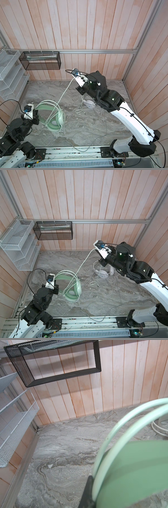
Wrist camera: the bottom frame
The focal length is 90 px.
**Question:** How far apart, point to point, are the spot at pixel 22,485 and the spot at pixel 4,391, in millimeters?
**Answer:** 415 mm

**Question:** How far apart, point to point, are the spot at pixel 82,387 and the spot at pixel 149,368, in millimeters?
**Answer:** 432 mm

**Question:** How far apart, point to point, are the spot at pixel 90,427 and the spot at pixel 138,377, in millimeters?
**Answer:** 440 mm

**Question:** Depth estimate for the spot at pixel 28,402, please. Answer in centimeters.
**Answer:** 62.3 cm

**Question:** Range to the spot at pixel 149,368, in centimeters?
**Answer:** 55.8 cm

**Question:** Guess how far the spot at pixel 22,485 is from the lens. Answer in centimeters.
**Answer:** 38.3 cm

